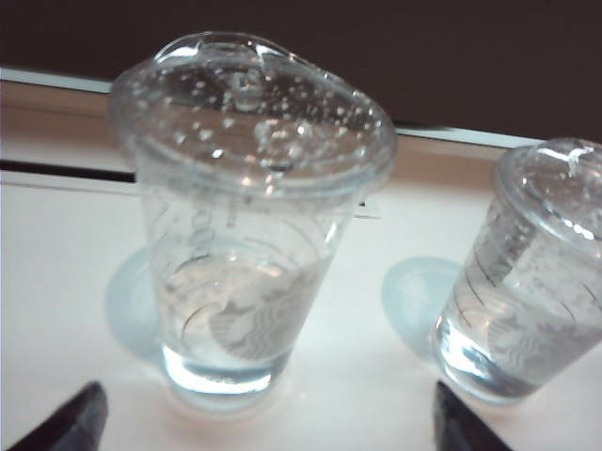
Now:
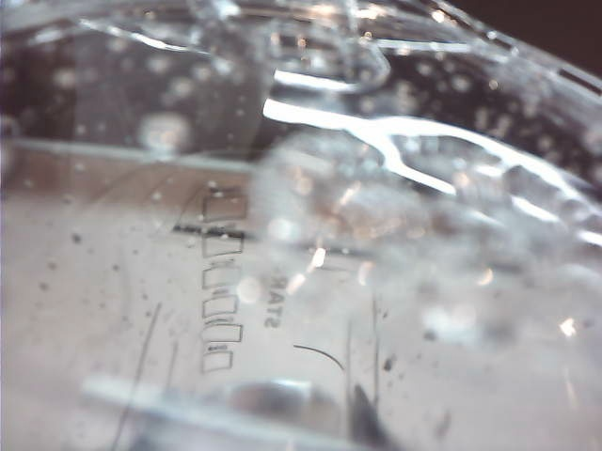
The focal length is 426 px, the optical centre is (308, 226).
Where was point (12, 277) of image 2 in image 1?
out of view
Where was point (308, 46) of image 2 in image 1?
out of view
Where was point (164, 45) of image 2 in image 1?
out of view
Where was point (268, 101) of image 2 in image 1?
out of view
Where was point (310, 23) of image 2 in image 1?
out of view
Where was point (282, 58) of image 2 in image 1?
out of view
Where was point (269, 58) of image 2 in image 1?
out of view
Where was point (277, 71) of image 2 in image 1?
out of view
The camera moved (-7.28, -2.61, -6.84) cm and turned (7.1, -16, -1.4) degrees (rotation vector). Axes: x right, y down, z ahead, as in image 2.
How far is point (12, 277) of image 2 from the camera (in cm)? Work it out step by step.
In image 1: out of view, so can't triangulate
Depth by eye ≈ 28.3 cm
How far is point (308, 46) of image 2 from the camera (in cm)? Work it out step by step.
In image 1: out of view, so can't triangulate
Depth by eye ≈ 45.1 cm
